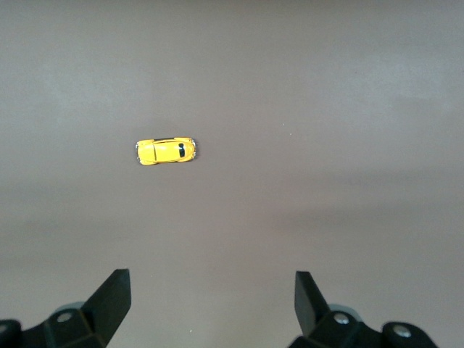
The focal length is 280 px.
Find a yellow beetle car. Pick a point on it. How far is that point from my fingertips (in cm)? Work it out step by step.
Where the fingertips would meet: at (215, 277), depth: about 16.4 cm
Yellow beetle car: at (154, 151), depth: about 51.4 cm
Forward = object depth - fingertip depth = 51.4 - 16.4 = 35.0 cm
Right of the fingertips: about -13.5 cm
Down from the fingertips: about -10.2 cm
Total distance = sqrt(forward^2 + right^2 + down^2) = sqrt(35.0^2 + (-13.5)^2 + (-10.2)^2) = 38.9 cm
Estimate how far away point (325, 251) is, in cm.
58.7
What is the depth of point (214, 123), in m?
0.535
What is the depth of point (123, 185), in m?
0.556
